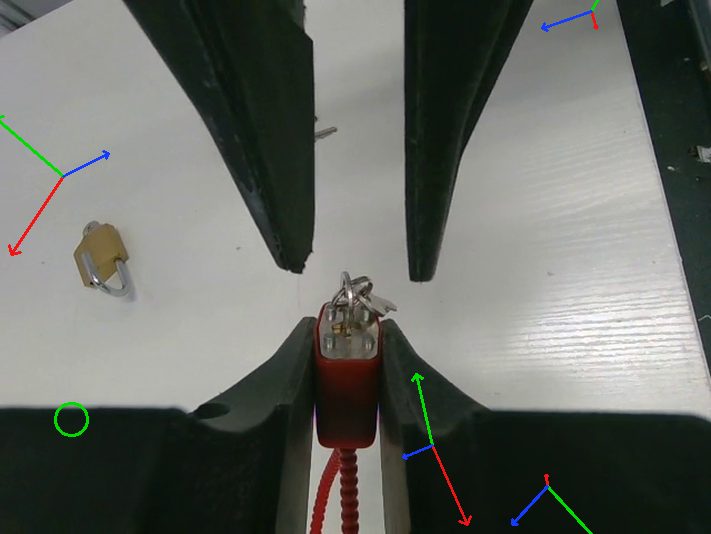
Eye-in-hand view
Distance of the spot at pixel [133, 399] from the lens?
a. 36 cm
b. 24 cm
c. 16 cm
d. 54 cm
a
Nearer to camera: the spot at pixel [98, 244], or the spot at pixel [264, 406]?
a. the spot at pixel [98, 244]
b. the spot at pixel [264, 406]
b
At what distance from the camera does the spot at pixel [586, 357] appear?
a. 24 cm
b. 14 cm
a
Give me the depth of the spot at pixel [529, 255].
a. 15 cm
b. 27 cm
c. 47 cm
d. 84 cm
b
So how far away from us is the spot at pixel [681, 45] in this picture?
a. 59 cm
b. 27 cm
b
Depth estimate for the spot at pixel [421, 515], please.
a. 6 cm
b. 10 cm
a
